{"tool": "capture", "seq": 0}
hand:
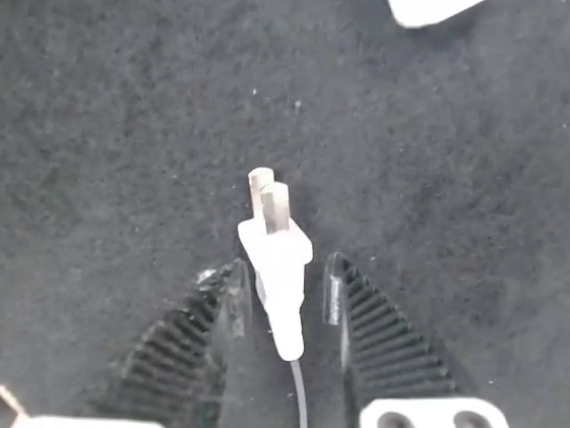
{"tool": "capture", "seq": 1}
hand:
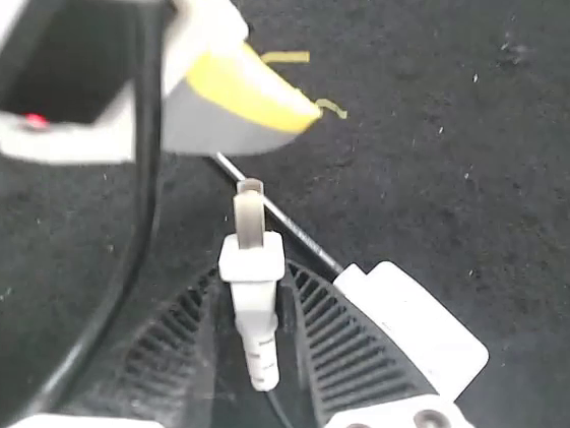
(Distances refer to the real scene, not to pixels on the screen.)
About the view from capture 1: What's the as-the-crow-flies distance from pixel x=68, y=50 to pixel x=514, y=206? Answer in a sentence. That's roughly 19.5 cm.
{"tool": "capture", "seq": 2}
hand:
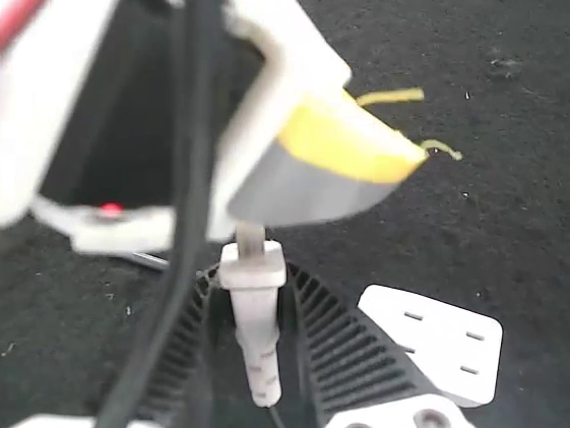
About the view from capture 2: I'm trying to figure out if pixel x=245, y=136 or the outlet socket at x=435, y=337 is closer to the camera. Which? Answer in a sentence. The nearer one is pixel x=245, y=136.
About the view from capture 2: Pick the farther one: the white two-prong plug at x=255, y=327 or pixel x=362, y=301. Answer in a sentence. Pixel x=362, y=301 is more distant.
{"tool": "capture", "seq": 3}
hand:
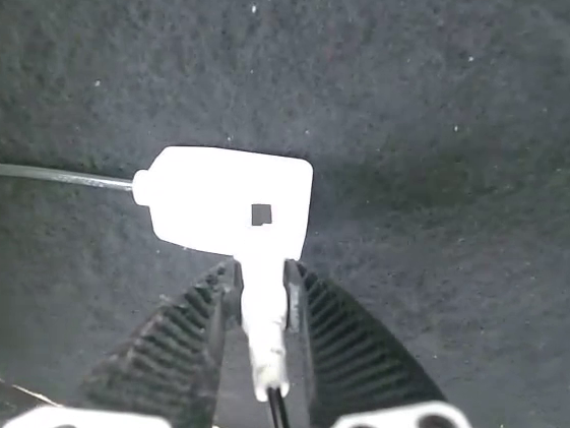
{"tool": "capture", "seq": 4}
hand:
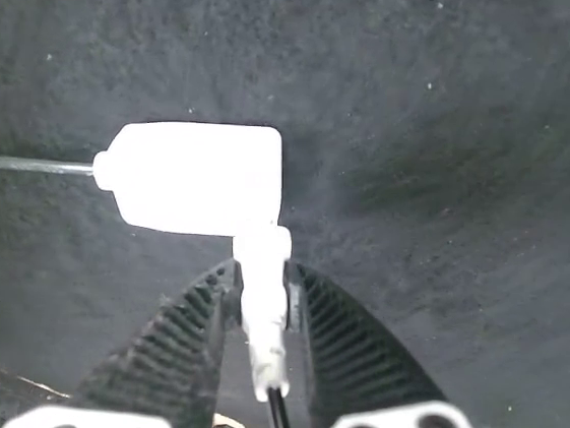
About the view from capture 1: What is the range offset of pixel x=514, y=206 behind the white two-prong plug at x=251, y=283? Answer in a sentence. It's 9.4 cm deeper.
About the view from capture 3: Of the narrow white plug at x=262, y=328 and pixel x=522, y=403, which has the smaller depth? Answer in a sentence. That's the narrow white plug at x=262, y=328.
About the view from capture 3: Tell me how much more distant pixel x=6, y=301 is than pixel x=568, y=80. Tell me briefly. Close to 8.7 cm.
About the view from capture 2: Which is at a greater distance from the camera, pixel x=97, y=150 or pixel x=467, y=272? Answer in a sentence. Pixel x=467, y=272 is farther.
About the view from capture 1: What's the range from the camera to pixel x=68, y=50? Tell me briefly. 7.5 cm, roughly.
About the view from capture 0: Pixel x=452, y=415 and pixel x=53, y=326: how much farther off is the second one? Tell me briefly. 5.3 cm.
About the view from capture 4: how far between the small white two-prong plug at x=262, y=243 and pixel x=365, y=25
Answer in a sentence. I get 6.4 cm.
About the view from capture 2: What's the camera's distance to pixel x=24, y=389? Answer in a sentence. It's roughly 15.7 cm from the lens.
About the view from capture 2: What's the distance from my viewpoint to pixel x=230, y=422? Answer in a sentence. The depth is 15.8 cm.
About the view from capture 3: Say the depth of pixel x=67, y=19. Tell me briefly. About 12.9 cm.
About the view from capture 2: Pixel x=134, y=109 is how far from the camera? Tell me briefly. About 5.9 cm.
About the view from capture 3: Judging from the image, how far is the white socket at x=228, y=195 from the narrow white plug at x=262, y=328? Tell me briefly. Best guess: 4.2 cm.
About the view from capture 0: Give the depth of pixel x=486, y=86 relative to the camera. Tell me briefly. 11.8 cm, roughly.
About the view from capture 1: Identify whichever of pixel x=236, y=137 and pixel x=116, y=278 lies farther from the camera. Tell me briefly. Looks like pixel x=116, y=278.
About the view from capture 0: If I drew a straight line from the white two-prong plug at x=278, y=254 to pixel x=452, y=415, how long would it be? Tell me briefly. About 5.3 cm, straight-line.
